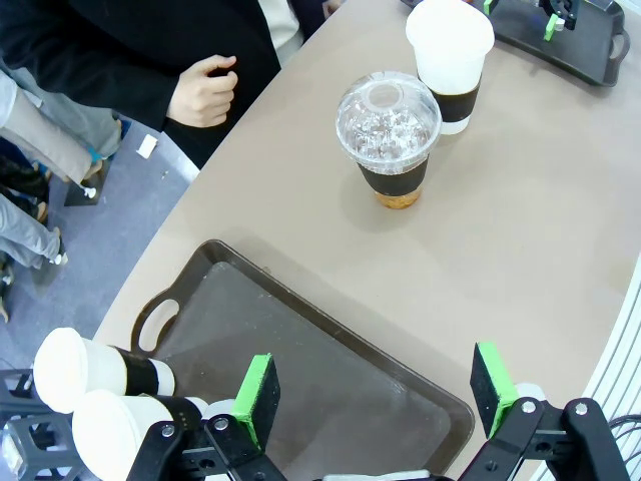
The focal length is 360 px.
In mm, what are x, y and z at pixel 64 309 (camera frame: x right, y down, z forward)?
(-1413, 349, 1639)

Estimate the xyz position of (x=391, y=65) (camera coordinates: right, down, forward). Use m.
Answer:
(0.106, -0.269, 0.490)

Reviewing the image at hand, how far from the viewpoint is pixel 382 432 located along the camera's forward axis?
357 mm

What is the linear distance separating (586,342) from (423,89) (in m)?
0.328

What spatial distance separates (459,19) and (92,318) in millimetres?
1912

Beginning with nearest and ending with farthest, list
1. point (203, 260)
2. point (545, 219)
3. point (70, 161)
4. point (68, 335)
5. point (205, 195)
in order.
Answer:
point (68, 335) < point (545, 219) < point (203, 260) < point (205, 195) < point (70, 161)

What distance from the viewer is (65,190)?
1.893 m

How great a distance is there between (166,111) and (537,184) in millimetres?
509

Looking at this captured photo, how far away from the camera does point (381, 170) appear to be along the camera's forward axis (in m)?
0.302

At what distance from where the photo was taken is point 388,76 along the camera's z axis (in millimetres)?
284

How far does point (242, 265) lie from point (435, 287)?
9.00 inches

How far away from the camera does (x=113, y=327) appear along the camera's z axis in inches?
18.97

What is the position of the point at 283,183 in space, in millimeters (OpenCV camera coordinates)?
(-48, -82, 474)

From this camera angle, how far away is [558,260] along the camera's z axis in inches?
14.23

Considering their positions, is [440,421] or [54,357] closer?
[54,357]

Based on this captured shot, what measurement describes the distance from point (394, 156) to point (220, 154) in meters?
0.315

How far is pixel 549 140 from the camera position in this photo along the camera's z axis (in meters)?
0.401

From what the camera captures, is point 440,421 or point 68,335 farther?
point 440,421

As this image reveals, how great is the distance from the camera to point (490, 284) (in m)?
0.376

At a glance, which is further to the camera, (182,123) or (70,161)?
(70,161)

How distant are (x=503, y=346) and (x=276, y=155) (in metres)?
0.376

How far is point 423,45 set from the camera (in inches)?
11.74

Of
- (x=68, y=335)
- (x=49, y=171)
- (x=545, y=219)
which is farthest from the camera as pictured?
(x=49, y=171)
